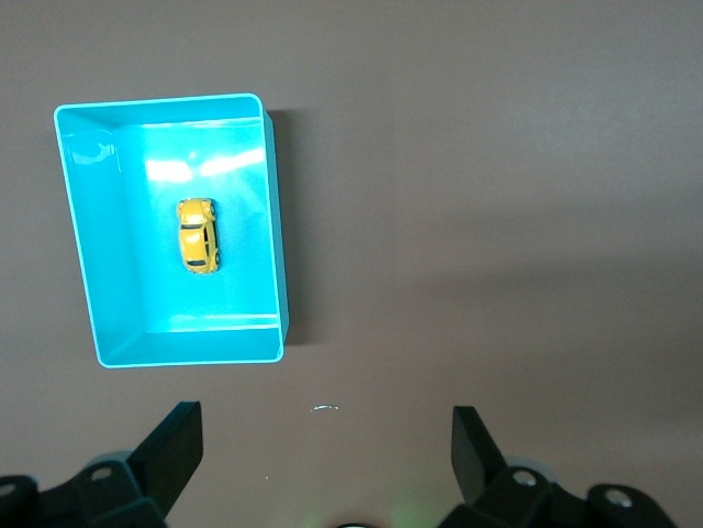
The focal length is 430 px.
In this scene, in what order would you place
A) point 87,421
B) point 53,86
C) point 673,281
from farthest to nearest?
1. point 87,421
2. point 673,281
3. point 53,86

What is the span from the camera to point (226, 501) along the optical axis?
0.692m

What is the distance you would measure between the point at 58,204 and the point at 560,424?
814 millimetres

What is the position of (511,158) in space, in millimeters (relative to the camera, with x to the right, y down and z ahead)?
(213, -150, 579)

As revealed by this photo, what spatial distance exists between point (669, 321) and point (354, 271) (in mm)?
470

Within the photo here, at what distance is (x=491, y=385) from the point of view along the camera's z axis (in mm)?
645

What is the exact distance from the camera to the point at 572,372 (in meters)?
0.639

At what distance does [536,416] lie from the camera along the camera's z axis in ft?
2.148

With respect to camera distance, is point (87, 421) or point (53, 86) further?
point (87, 421)

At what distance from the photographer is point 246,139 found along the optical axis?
581 mm

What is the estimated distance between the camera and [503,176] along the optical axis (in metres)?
0.584

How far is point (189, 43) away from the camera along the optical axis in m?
0.556

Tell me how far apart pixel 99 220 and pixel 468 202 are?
492 mm

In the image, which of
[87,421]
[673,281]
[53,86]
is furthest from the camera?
[87,421]

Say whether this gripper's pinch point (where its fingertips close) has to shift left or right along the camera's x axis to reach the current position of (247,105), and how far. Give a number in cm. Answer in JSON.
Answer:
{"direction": "left", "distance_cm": 11.9}

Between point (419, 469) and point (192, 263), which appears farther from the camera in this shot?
point (419, 469)

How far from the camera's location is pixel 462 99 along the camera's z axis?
56.5 cm

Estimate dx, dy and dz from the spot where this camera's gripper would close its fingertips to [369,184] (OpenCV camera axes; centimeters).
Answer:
(3.1, -17.9, 42.5)

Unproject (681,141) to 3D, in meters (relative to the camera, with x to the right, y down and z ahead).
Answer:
(0.442, -0.172, 0.571)

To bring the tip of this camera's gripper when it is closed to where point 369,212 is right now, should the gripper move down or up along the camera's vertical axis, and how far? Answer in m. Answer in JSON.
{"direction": "up", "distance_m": 0.140}

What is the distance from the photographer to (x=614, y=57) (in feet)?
1.811

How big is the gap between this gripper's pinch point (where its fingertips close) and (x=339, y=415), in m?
0.521

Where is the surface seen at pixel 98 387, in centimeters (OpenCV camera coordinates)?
(-39.8, 18.4, 65.5)

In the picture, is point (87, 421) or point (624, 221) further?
point (87, 421)

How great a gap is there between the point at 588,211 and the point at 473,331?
9.13 inches

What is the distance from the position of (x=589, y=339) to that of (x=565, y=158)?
0.267 meters

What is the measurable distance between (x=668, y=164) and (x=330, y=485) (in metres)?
0.688
